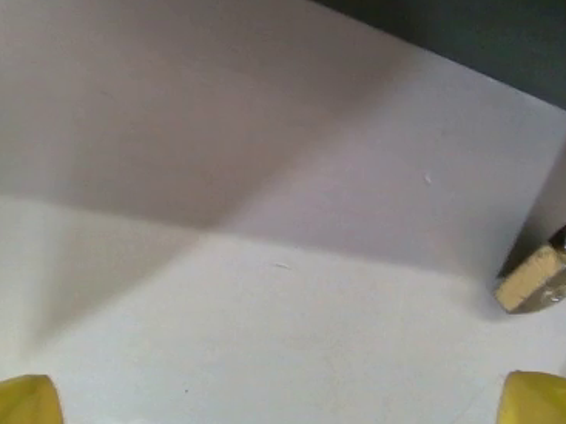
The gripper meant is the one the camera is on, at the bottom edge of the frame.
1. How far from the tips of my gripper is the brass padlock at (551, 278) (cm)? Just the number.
8
